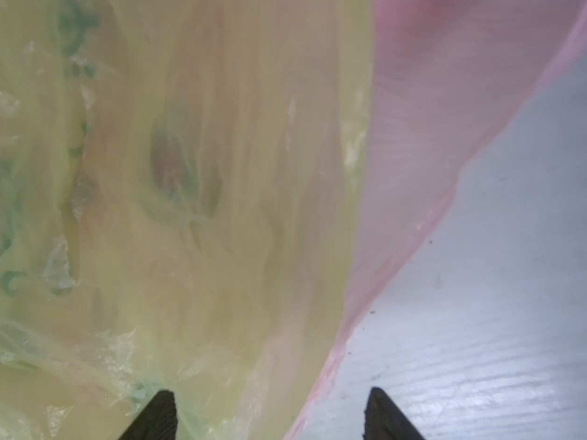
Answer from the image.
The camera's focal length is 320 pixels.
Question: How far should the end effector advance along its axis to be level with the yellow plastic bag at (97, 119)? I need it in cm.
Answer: 6.5

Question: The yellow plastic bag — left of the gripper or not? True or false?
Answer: true

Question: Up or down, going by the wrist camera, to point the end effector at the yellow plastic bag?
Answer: up

